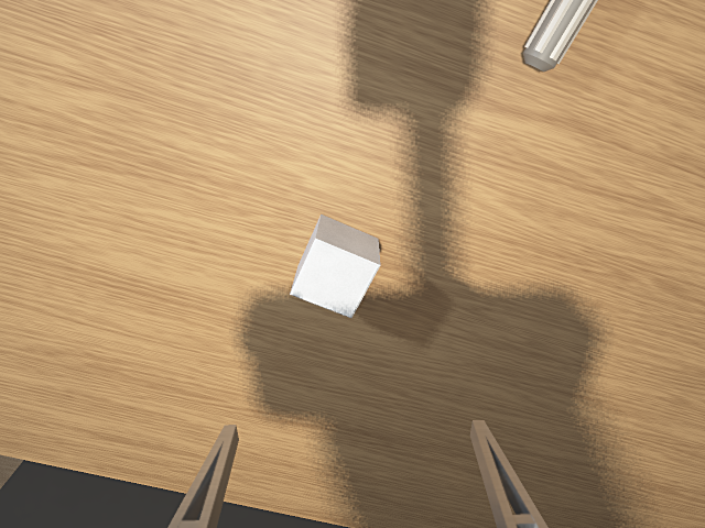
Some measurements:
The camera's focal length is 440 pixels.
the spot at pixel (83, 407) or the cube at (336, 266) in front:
the cube at (336, 266)
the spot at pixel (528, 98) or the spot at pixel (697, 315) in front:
the spot at pixel (528, 98)
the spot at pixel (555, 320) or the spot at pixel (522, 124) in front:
the spot at pixel (522, 124)
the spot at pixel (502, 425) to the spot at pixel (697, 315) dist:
5.1 inches
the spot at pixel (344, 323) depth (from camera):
9.9 inches
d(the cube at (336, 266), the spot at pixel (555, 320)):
5.3 inches
